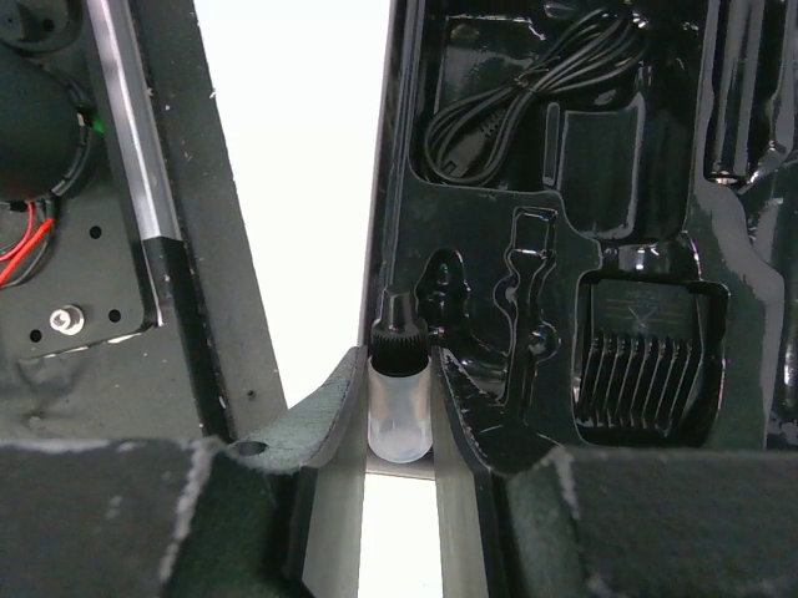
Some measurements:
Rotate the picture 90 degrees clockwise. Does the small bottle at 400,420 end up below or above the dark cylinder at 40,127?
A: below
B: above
A

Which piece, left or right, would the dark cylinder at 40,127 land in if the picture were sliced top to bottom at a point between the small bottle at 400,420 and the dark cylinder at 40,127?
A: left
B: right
A

